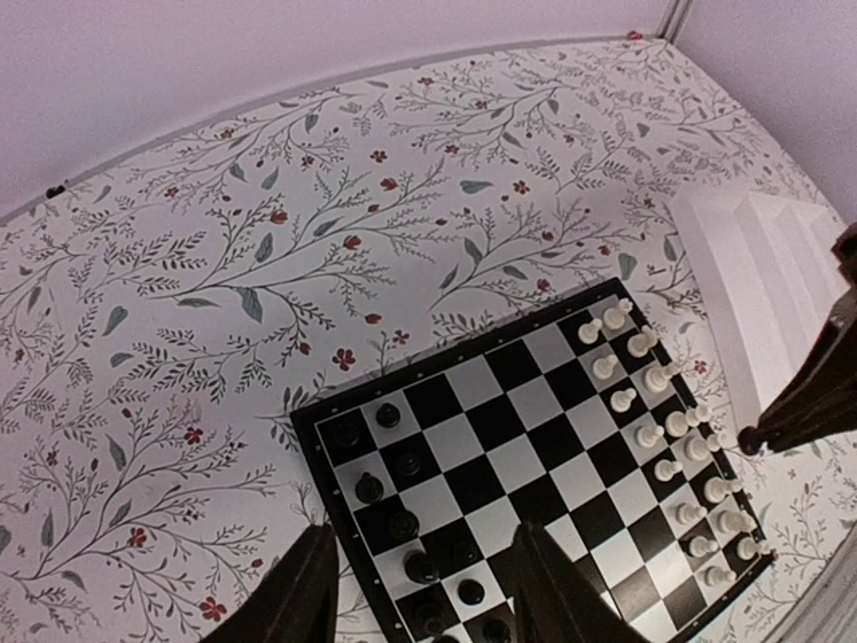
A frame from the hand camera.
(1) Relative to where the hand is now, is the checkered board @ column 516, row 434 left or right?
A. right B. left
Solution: A.
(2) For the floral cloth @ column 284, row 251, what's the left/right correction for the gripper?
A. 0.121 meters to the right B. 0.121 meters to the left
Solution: B.
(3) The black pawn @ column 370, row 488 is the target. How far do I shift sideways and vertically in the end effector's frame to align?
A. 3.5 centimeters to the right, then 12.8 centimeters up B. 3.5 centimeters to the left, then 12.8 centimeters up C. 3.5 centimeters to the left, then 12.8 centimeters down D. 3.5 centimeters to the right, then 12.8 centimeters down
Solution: C.
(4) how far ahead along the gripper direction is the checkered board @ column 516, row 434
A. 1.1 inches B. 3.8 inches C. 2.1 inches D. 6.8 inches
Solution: D.
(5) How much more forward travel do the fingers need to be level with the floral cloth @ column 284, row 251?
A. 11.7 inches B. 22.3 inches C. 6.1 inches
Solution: A.
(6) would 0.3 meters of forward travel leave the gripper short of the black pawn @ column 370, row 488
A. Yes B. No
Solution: B.
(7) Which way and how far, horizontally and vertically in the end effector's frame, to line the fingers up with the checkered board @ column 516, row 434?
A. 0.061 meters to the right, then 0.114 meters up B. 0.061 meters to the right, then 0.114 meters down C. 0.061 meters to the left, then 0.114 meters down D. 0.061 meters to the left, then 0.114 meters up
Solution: B.
